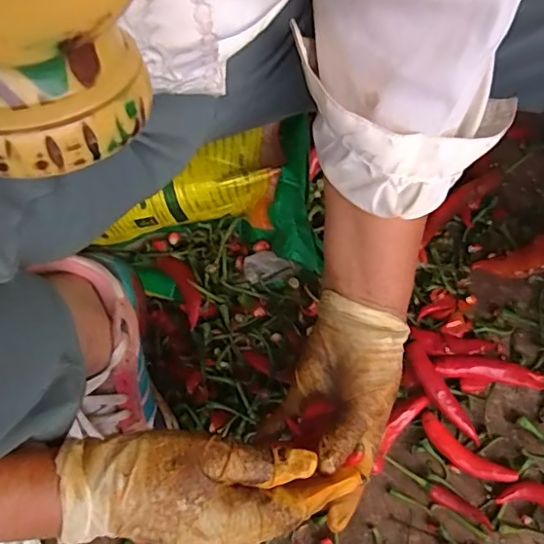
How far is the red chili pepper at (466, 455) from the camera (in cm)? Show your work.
Opposite edges: (421, 417), (515, 482)
Physical size ≈ 9.9 cm
Size in the image = √((515 − 421)² + (482 − 417)²) = 114 px
Focal length ≈ 560 px
Distance = focal length × physical size ÷ size in the image = 560 × 9.9 ÷ 114 = 48.6 cm
